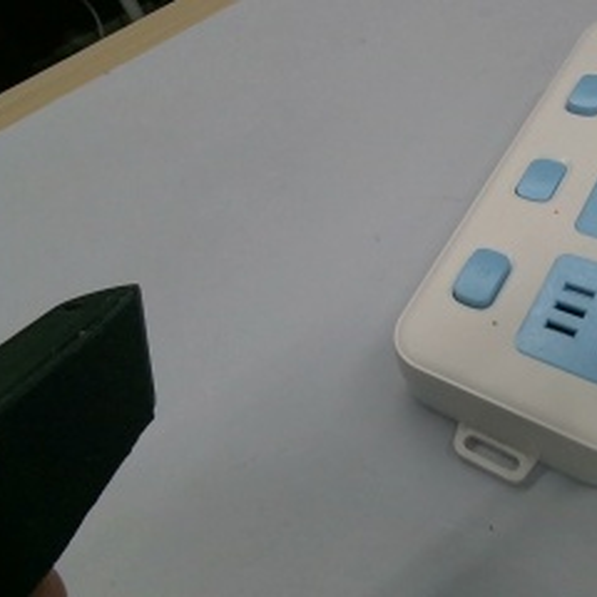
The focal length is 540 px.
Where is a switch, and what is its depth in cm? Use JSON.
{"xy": [481, 274], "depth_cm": 15.0}
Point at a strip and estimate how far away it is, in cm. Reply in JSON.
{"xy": [593, 235], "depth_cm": 15.2}
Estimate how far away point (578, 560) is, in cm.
13.4
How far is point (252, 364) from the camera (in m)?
0.187
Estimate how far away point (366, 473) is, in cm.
15.7
